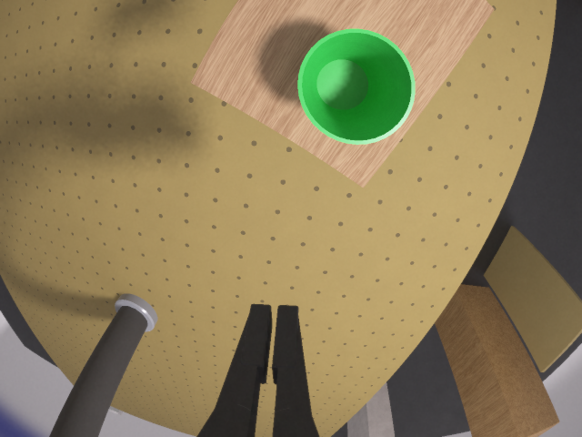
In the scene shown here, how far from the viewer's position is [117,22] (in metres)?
0.23

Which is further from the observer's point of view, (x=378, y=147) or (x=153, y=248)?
(x=153, y=248)

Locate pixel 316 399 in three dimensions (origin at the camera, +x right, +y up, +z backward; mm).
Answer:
(63, -453, -588)

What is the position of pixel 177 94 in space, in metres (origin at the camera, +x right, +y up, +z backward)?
(-0.130, 0.143, -0.277)

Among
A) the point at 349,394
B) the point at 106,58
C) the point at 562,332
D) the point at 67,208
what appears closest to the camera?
the point at 106,58

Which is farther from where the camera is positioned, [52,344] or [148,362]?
[52,344]

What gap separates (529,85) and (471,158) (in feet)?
0.46

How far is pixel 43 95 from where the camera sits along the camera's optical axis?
27.0 centimetres

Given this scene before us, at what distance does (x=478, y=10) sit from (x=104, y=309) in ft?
2.67

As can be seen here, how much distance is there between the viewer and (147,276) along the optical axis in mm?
416

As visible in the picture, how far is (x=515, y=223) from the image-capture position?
130.8cm

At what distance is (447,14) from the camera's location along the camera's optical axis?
0.689 feet

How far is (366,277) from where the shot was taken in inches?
15.13

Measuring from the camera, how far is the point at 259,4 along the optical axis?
22.6 centimetres

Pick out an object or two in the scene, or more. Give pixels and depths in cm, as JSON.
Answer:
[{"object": "cup", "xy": [356, 86], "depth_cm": 26.0}]

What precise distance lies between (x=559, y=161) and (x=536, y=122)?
0.35 m

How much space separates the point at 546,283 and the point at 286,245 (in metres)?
1.47

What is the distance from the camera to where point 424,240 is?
349mm
